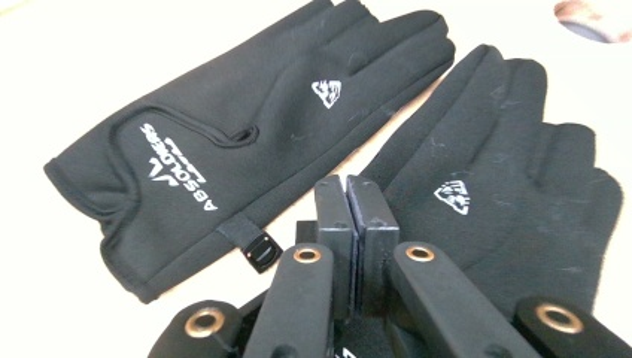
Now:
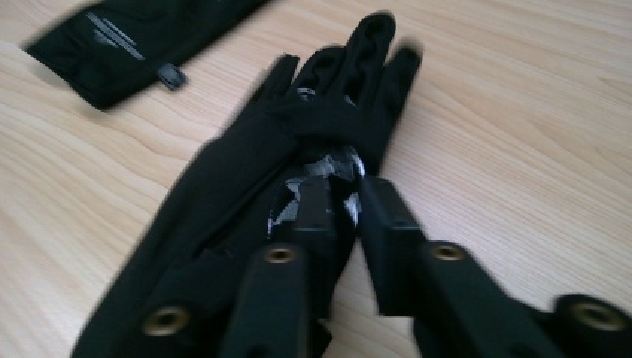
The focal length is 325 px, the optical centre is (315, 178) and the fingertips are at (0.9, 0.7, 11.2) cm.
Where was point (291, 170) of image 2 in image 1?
out of view
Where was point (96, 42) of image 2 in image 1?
[151, 182]
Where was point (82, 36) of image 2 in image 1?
[132, 169]
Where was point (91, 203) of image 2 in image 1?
out of view
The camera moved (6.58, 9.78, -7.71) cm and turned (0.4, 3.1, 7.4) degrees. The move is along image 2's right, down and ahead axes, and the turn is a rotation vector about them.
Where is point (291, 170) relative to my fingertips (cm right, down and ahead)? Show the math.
Same point in image 1: out of view, so can't triangulate
Estimated depth ≈ 13.7 cm
Right of the camera = (x - centre x) × depth / focal length = (291 - 315) × 13.7 / 325 = -1.0 cm
Down from the camera = (y - centre y) × depth / focal length = (170 - 178) × 13.7 / 325 = -0.3 cm
Offset = (right, down, depth) - fingertips = (-1.0, -0.3, 13.7) - (0.9, 0.7, 11.2) = (-1.9, -1.0, 2.5) cm
Between the fingers? no
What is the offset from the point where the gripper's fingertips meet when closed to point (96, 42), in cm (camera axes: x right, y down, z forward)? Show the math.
Same point in image 1: (151, 182)
Lens distortion: small
With the camera's turn undone = (151, 182) rotated by (-0.4, -3.1, -7.4) degrees = (130, 207)
Disparity in y = 207 - 42 = 165 px
Pixels from centre = 207 - 178 = 29 px
Depth = (focal length × move down - pixels from centre × move ahead) / disparity = (325 × 9.78 - 29 × (-7.71)) / 165 = (3178.5 - (-223.59)) / 165 = 3402.09 / 165 = 20.6 cm
Right of the camera ≈ -14.1 cm
Down from the camera ≈ -8.7 cm
Offset = (right, down, depth) - fingertips = (-14.1, -8.7, 20.6) - (0.9, 0.7, 11.2) = (-15.0, -9.4, 9.4) cm
Between the fingers? no
